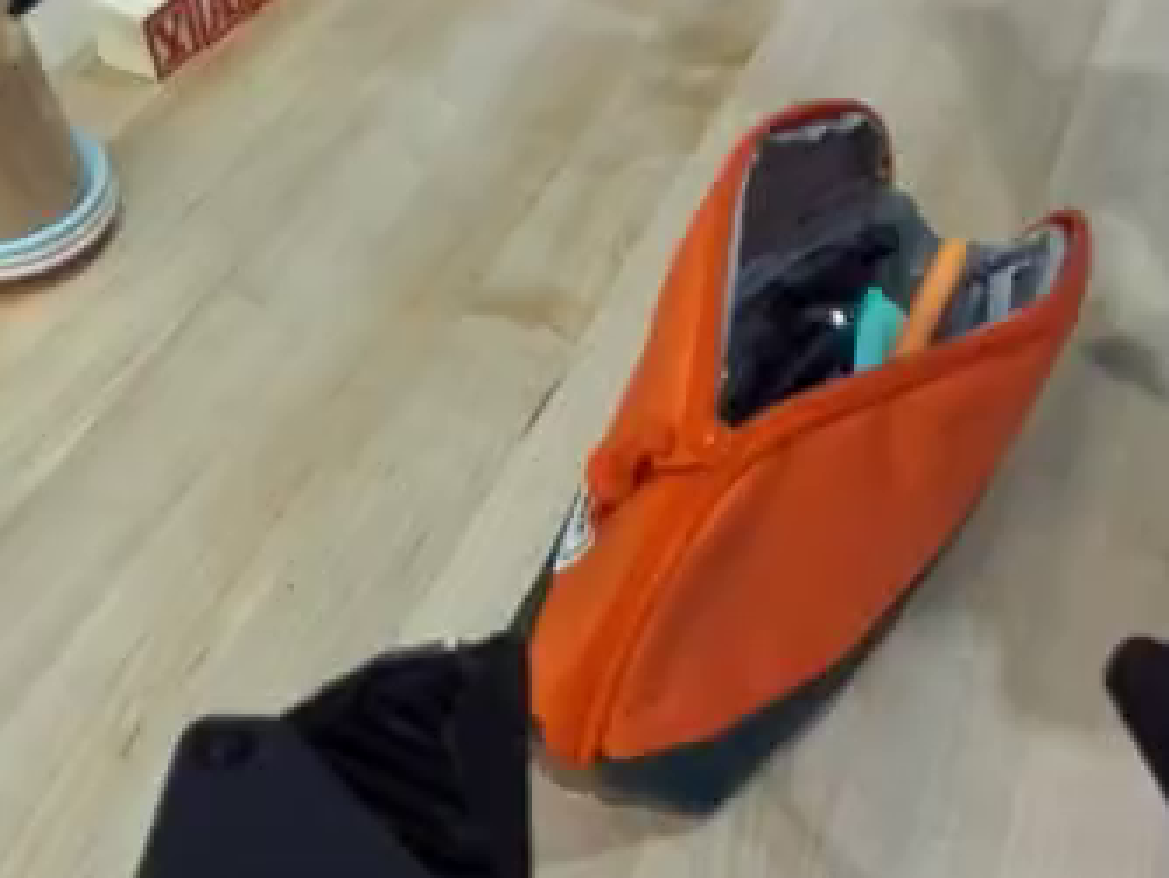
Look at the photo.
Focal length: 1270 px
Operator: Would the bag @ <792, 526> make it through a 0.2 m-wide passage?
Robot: Yes.
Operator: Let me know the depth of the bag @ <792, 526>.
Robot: 321 mm.
